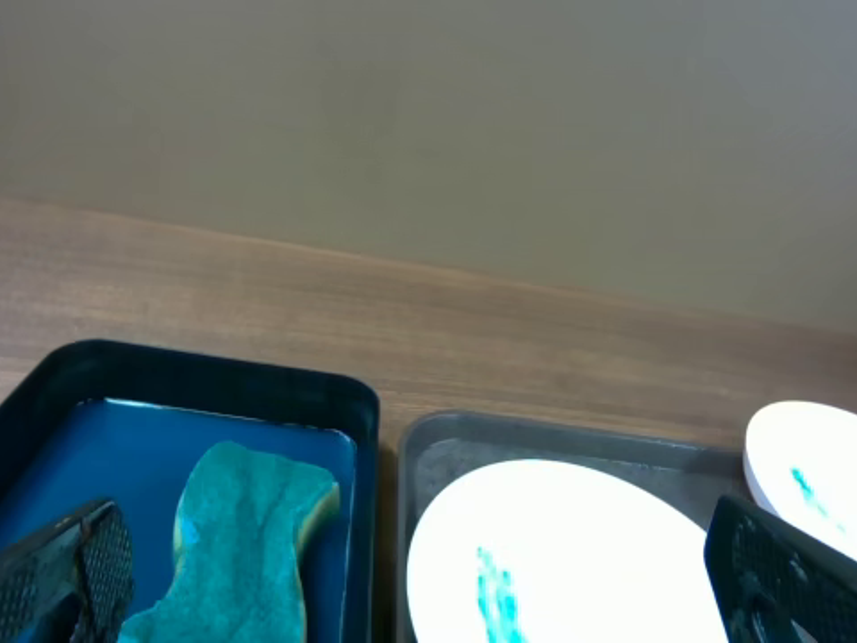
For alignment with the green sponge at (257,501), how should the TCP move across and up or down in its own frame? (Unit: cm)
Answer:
left 7.5, down 11.9
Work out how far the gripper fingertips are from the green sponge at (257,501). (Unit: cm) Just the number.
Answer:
19.4
